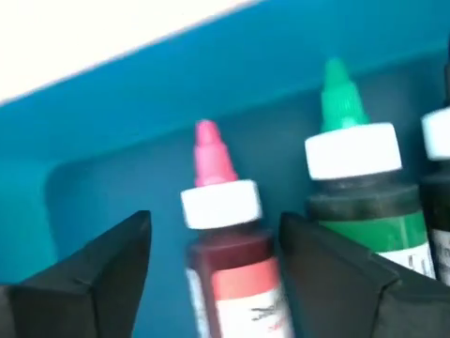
**Question:** To be placed on the pink-tipped red dye bottle located at column 223, row 235, does the blue plastic bin located at column 99, row 140 have to go down or up in the frame?
a) down
b) up
**Answer:** a

**Question:** Lateral avoidance of the blue plastic bin located at column 99, row 140: which direction should the gripper move?
a) left
b) right
**Answer:** b

**Question:** Which way across the photo must the blue plastic bin located at column 99, row 140 be dragged so that it reaches the pink-tipped red dye bottle located at column 223, row 235? Pick right or left.
a) right
b) left
**Answer:** a

